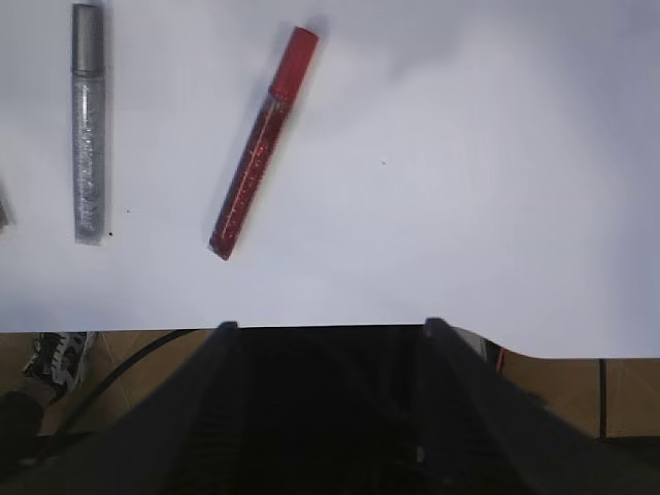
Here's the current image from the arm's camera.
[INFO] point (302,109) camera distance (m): 0.255
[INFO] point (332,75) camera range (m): 0.246
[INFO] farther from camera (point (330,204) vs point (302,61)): point (330,204)
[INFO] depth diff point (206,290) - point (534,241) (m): 0.044
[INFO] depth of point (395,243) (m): 0.277
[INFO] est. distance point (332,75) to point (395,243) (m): 0.095
